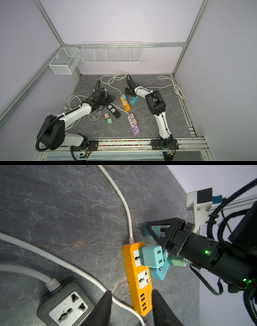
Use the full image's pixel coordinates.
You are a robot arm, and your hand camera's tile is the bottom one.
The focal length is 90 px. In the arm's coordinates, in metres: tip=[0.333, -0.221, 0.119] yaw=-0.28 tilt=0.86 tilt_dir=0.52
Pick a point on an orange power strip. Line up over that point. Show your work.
Orange power strip: pixel (131, 275)
Spot straight below the gripper: (95, 277)
Gap right in the picture ≈ 0.075 m
Gap up in the picture ≈ -0.003 m
Picture right, in the arm's axes = (cos(yaw), sin(yaw)) = (cos(-0.28), sin(-0.28)) = (0.961, -0.276)
Picture up, in the arm's axes = (-sin(yaw), cos(yaw)) = (0.276, 0.961)
Move = gap right × picture right + gap up × picture up = 0.075 × (0.961, -0.276) + (-0.003) × (0.276, 0.961) = (0.071, -0.024) m
Goal = tip + move = (0.333, -0.221) + (0.071, -0.024) = (0.404, -0.245) m
Length of the move = √(0.071² + (-0.024)²) = 0.075 m
Lined up before the move (within 0.02 m)? 0.075 ≥ 0.02, so no
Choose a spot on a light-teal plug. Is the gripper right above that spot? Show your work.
Light-teal plug: pixel (151, 256)
Spot straight below the gripper: (95, 277)
Gap right in the picture ≈ 0.084 m
Gap up in the picture ≈ 0.037 m
Picture right, in the arm's axes = (cos(yaw), sin(yaw)) = (cos(-0.28), sin(-0.28)) = (0.961, -0.276)
Picture up, in the arm's axes = (-sin(yaw), cos(yaw)) = (0.276, 0.961)
Move = gap right × picture right + gap up × picture up = 0.084 × (0.961, -0.276) + 0.037 × (0.276, 0.961) = (0.091, 0.012) m
Goal = tip + move = (0.333, -0.221) + (0.091, 0.012) = (0.424, -0.209) m
Length of the move = √(0.091² + 0.012²) = 0.092 m
Lined up (within 0.02 m)? 0.092 ≥ 0.02, so no
